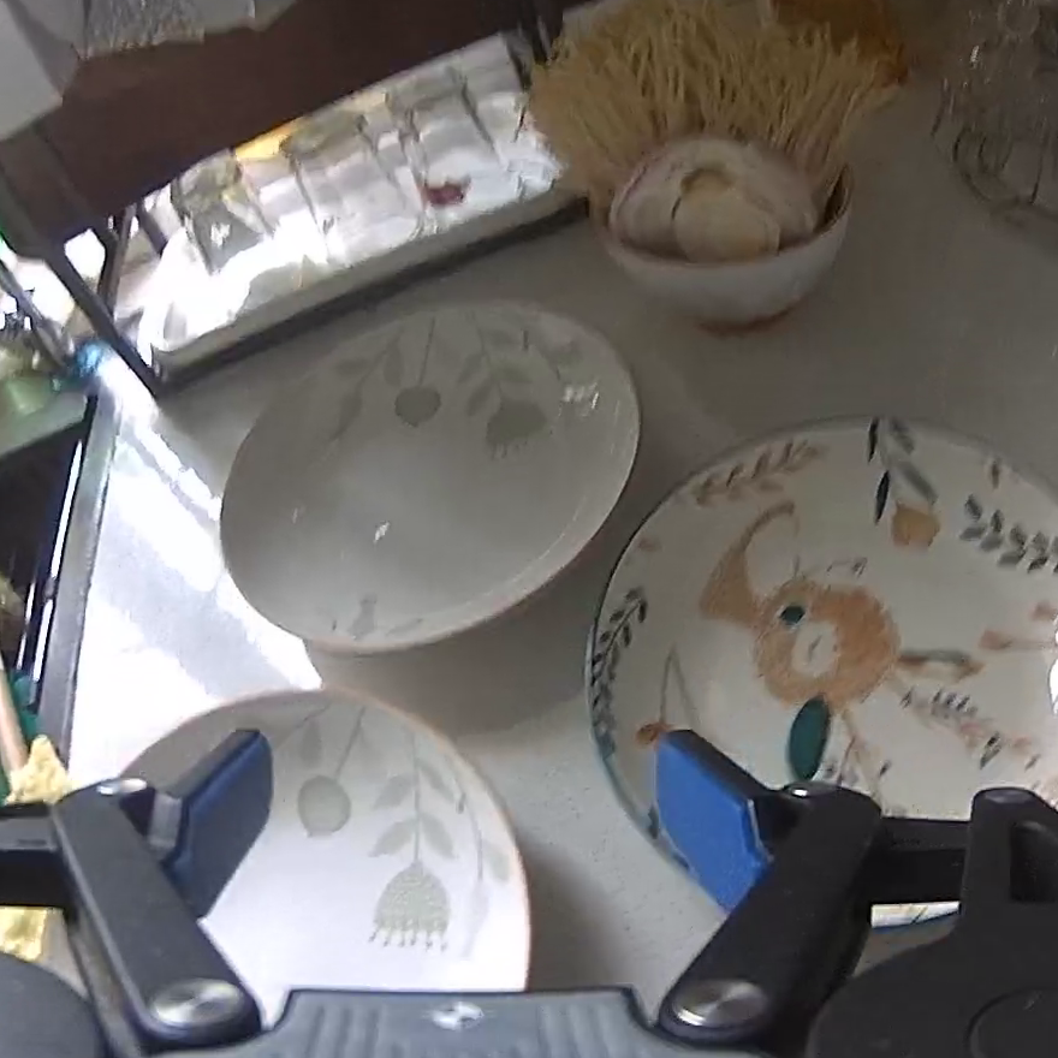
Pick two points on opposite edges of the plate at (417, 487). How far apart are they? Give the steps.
Physical span ≈ 18.1 cm
Edges: (249, 600), (611, 349)
Span in the image = √((611 − 249)² + (600 − 349)²) = 441 px
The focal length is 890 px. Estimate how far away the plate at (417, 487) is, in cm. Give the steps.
Depth = focal length × physical span / span in the image = 890 × 18.1 / 441 = 36.5 cm
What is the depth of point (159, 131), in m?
0.459
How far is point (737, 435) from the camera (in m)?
0.358
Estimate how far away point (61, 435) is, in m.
0.537
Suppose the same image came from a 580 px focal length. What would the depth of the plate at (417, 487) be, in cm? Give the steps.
Depth = focal length × physical span / span in the image = 580 × 18.1 / 441 = 23.8 cm
